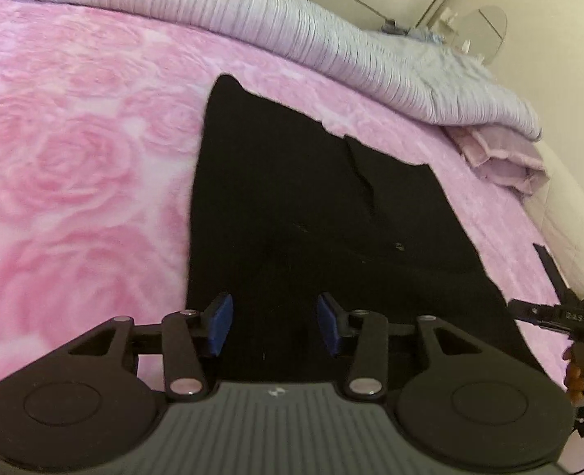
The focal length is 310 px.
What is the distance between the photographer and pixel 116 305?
0.15 meters

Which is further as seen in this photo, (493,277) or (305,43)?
(305,43)

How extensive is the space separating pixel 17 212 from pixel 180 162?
0.482ft

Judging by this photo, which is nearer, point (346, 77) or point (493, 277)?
point (493, 277)

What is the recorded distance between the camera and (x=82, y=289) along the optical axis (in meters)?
0.14

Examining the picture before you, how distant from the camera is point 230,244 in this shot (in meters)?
0.21

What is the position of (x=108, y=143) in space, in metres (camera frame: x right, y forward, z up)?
(-0.158, 0.219, 0.081)

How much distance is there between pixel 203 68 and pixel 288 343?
1.314 feet

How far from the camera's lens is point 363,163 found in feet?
1.33

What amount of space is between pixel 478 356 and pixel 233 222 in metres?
0.19

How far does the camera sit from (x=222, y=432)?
4.8 cm

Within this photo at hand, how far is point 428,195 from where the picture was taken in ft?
1.49

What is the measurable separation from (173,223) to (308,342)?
0.12 meters

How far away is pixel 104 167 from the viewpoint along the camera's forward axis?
0.20 meters

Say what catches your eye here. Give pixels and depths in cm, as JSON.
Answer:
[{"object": "black garment", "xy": [302, 210], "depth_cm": 27.0}, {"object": "rolled grey-white ribbed duvet", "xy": [282, 16], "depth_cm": 51.0}, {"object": "pink rose-patterned blanket", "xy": [56, 168], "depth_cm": 17.5}]

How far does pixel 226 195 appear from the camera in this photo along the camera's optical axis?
0.777ft

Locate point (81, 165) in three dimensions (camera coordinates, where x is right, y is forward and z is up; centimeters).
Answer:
(-16.3, 19.0, 5.5)
